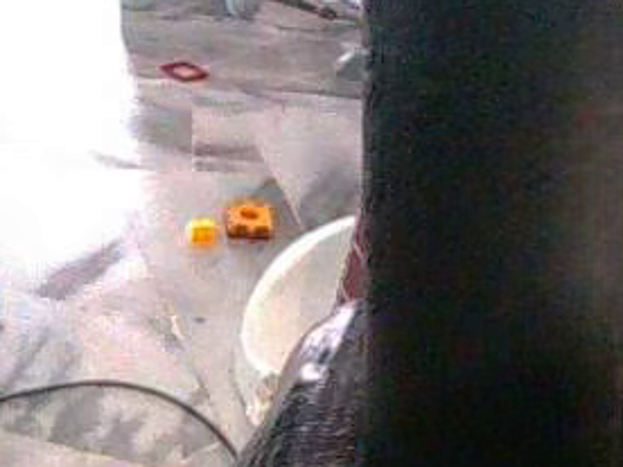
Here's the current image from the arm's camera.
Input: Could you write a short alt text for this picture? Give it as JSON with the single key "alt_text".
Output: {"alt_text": "Blurry view of a shiny pale floor with two small orange and yellow objects, a red diamond-shaped outline, and a large dark shape blocking the right side."}
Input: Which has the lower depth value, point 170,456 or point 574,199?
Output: point 574,199
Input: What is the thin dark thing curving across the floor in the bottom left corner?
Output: A black cable
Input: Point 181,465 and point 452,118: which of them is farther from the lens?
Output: point 181,465
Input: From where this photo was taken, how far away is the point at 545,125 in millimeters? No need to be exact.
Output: 55
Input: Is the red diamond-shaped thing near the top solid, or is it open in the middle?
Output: Open in the middle
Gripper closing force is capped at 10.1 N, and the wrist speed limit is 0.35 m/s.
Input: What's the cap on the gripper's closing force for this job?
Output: The gripper's closing force is capped at 10.1 N.
